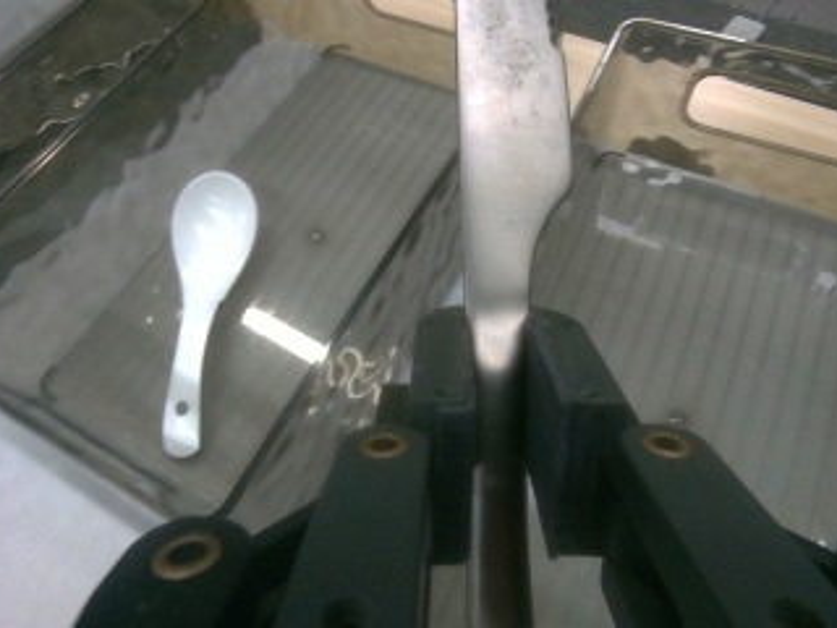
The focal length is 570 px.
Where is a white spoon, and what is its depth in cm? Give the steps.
Pixel: (215, 205)
Edge pixels: (185, 457), (220, 174)
Size in pixels = sqrt((220 - 185)**2 + (457 - 174)**2) = 285 px
Physical size ~ 13.3 cm
Depth = focal length * physical size / size in pixels = 570 * 13.3 / 285 = 26.6 cm
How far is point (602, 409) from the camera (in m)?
0.07
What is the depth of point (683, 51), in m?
0.24
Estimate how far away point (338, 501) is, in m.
0.06
